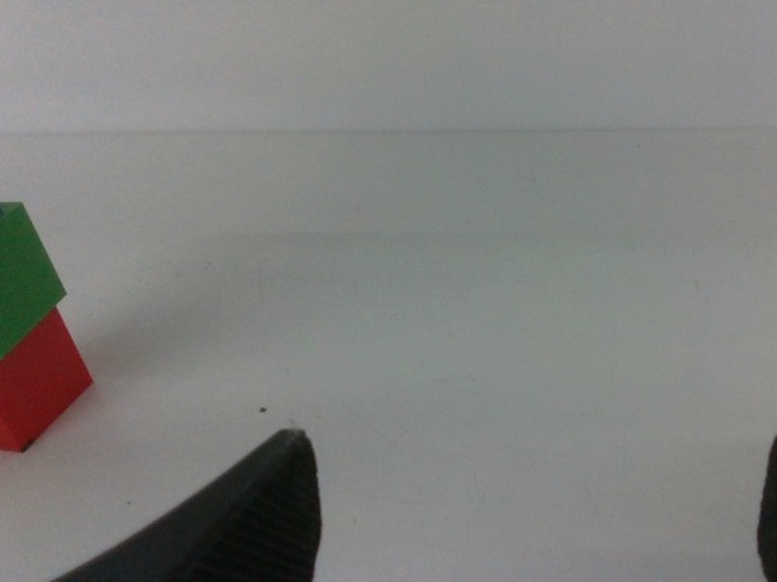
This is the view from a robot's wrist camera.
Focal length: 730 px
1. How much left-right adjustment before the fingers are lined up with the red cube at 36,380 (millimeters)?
Probably 222 mm to the left.
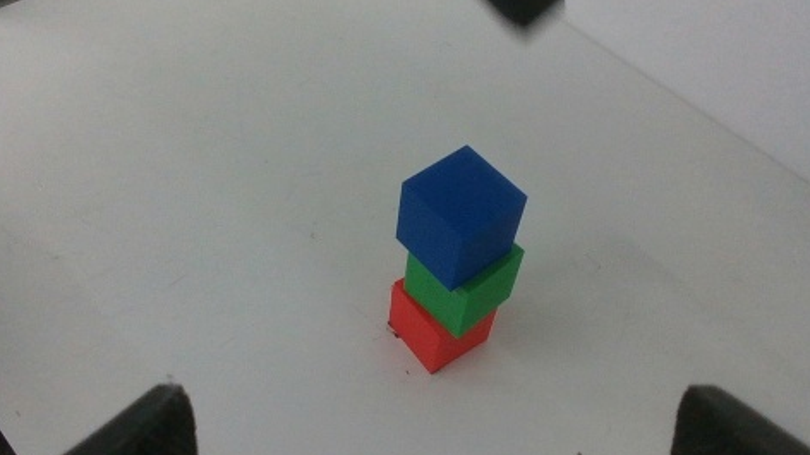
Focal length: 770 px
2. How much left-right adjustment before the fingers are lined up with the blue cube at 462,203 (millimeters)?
Probably 33 mm to the right.
